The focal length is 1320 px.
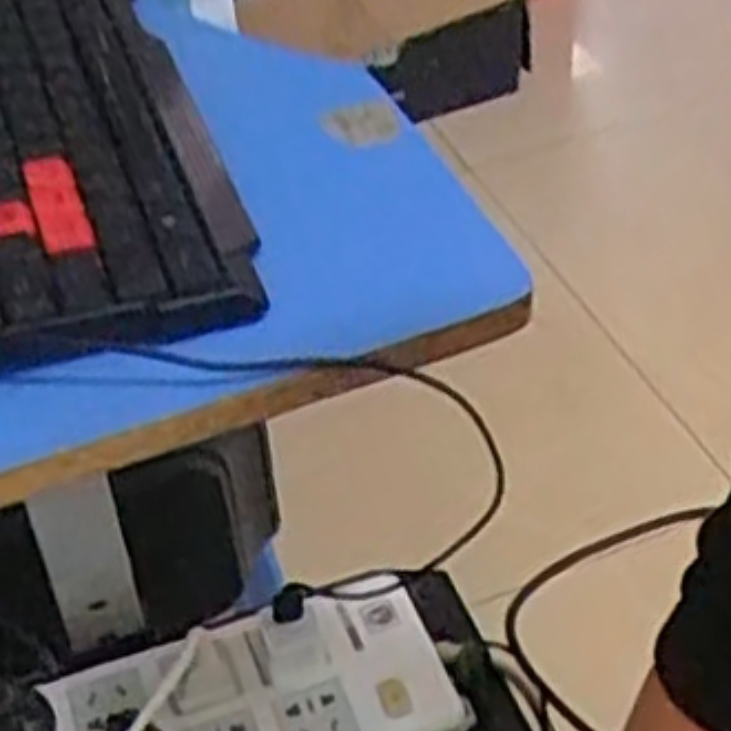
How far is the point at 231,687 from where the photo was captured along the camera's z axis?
0.62 metres

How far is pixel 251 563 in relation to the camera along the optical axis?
2.882ft

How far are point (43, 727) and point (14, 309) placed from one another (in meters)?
0.23

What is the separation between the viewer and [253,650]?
2.071 feet

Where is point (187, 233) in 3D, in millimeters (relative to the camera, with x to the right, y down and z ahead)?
(-65, -48, 482)

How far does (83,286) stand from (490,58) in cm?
128.3

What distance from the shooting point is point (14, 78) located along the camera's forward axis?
55.3 cm

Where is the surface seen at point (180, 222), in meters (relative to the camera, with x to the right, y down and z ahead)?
(-0.068, -0.052, 0.483)

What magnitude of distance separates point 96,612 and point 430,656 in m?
0.18

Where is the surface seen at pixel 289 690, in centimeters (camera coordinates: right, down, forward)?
(-3.5, 14.9, 61.1)

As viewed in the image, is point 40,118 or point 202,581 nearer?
point 40,118

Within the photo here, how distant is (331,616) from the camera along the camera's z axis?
61.5 centimetres

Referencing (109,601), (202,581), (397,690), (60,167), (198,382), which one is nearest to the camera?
(198,382)

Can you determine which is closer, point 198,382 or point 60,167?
point 198,382

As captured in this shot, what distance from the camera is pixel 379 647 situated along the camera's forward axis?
0.64 m

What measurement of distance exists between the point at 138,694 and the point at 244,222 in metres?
0.24

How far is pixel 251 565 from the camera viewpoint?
2.884 feet

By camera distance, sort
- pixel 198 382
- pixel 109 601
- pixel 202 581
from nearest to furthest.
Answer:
1. pixel 198 382
2. pixel 109 601
3. pixel 202 581

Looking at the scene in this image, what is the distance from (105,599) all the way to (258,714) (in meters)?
0.12

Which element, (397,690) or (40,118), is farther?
(397,690)

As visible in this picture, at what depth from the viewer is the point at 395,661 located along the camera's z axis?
628 millimetres

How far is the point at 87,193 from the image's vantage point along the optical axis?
1.632ft

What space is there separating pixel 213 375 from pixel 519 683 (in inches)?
10.78
